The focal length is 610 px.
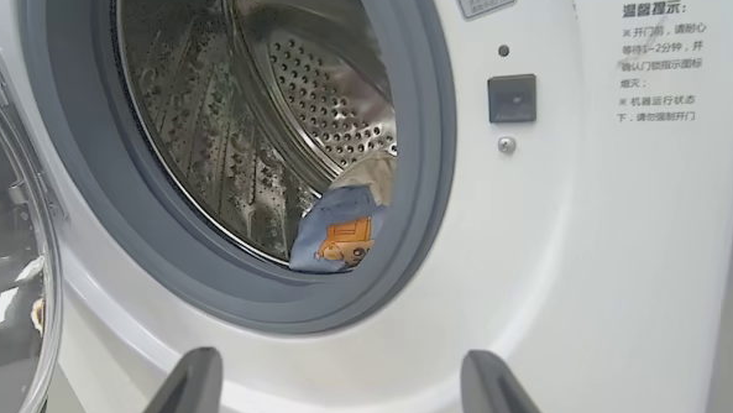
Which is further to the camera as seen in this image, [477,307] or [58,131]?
[58,131]

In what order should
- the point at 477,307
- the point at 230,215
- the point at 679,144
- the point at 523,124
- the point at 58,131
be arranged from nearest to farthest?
the point at 679,144 → the point at 523,124 → the point at 477,307 → the point at 58,131 → the point at 230,215

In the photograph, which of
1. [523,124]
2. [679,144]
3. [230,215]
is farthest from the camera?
[230,215]

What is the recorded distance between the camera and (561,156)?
30.2 cm

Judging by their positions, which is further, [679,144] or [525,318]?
[525,318]

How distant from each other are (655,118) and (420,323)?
184 millimetres

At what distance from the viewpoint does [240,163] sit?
75.6 centimetres

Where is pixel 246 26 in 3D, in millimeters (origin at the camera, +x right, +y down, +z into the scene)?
(-153, -219, 794)

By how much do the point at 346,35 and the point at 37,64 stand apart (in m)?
0.362

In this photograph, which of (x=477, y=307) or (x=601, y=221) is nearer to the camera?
(x=601, y=221)

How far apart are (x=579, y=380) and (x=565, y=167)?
0.116 metres

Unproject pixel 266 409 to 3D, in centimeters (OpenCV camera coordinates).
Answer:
(-8.4, 16.8, 47.9)

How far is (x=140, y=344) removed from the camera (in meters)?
0.524

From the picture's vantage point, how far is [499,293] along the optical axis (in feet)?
1.140

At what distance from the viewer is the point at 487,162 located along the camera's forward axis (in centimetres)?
32.5

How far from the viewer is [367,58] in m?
0.726

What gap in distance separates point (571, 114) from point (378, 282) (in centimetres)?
15.5

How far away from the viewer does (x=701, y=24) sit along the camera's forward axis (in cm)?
24.5

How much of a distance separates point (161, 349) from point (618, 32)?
0.434 m

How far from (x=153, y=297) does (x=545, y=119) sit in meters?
0.359

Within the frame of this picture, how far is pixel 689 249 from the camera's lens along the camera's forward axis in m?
0.276

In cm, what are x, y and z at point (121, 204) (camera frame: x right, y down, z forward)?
(-20.3, -0.2, 49.4)

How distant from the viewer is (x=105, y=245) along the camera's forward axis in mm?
512
